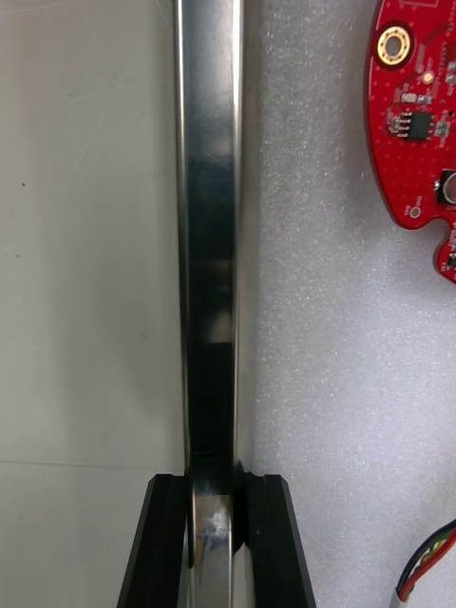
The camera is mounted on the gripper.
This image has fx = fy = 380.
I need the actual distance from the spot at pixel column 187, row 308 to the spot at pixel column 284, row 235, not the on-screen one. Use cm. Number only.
3.5
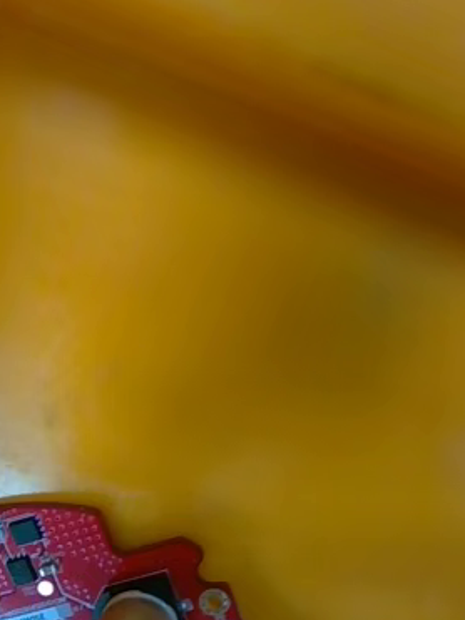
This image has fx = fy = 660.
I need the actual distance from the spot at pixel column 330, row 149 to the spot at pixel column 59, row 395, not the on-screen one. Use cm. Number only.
6.4
